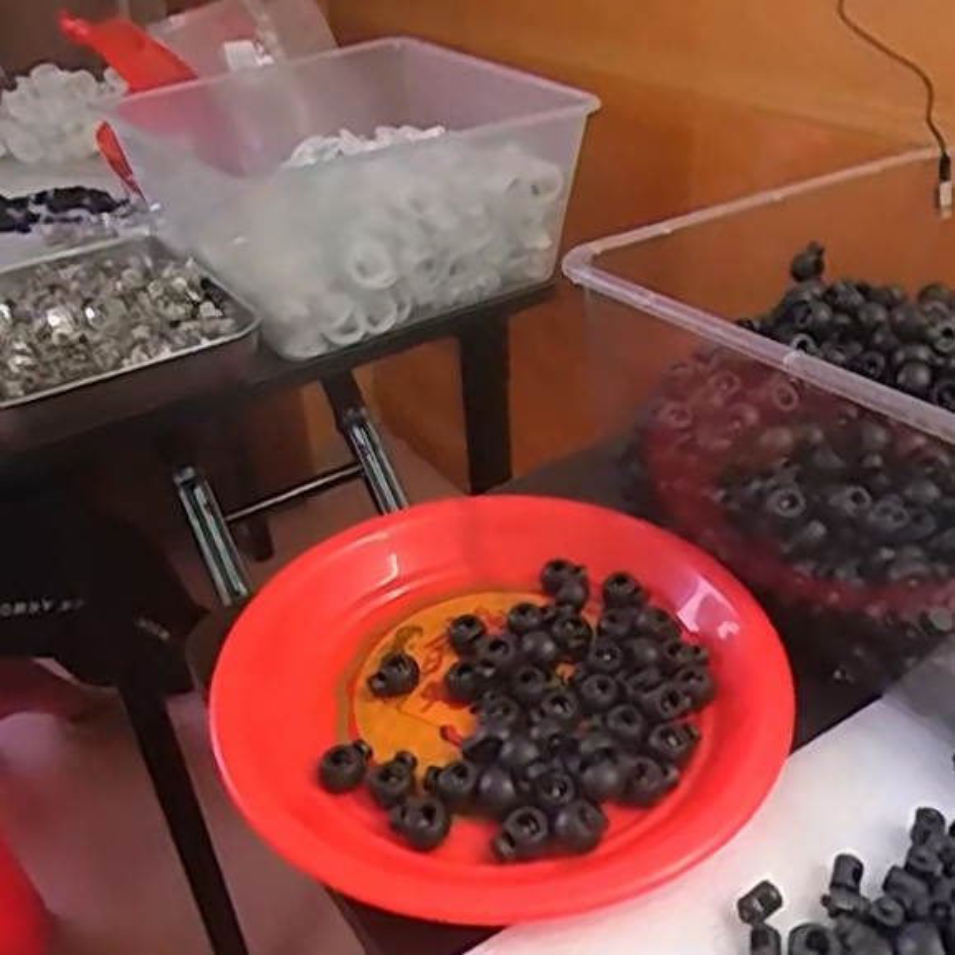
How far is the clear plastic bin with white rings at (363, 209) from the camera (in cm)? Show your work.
Edge pixels: (154, 221), (597, 109)
Physical size ~ 39.3 cm
Size in pixels = sqrt((597 - 154)**2 + (221 - 109)**2) = 457 px
Focal length ~ 970 px
Distance from the camera = focal length * physical size / size in pixels = 970 * 39.3 / 457 = 83.4 cm
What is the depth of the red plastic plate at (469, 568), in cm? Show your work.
Edge pixels: (207, 709), (794, 709)
Physical size ~ 25.0 cm
Size in pixels = 794 - 207 = 587 px
Distance from the camera = focal length * physical size / size in pixels = 970 * 25.0 / 587 = 41.3 cm
